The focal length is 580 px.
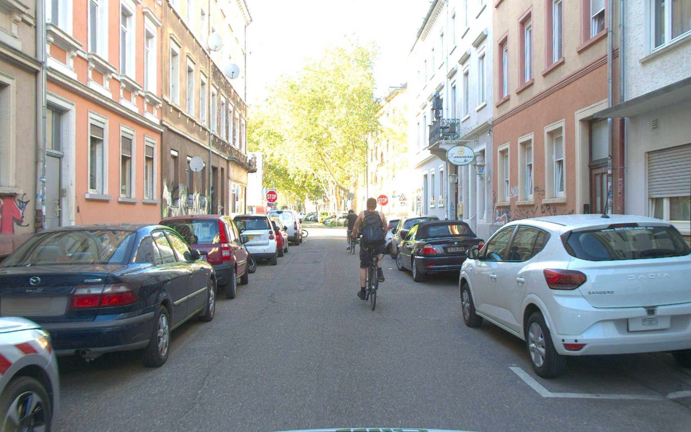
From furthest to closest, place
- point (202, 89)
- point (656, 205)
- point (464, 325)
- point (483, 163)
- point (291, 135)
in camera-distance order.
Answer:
1. point (291, 135)
2. point (202, 89)
3. point (483, 163)
4. point (656, 205)
5. point (464, 325)

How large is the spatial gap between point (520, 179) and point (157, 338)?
1432 cm

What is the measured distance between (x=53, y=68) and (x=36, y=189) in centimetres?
248

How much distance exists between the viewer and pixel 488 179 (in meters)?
21.7

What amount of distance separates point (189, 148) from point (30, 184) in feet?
43.6

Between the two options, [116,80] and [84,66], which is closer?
[84,66]

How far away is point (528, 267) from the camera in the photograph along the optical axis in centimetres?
618

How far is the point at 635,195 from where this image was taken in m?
11.3

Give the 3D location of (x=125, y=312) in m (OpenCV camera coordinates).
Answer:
(-2.05, 0.87, 5.27)

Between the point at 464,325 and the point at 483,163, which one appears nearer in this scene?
the point at 464,325

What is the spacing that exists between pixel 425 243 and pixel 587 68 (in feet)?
17.4

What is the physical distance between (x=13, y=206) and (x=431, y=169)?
25774 mm

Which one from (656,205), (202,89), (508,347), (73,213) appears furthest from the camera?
(202,89)

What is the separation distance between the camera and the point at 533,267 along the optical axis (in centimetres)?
604

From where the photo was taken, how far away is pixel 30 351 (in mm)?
3383

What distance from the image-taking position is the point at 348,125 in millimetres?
63194

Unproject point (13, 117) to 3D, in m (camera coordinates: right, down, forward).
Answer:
(-6.34, -1.70, 10.93)

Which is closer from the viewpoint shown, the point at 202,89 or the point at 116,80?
the point at 116,80

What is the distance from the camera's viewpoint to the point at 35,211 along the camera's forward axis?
1180cm

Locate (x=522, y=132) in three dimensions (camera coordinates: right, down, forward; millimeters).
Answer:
(5251, -2338, 17815)

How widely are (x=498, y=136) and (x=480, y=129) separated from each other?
196cm

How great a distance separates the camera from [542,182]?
16.1m

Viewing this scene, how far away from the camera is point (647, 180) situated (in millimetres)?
10808
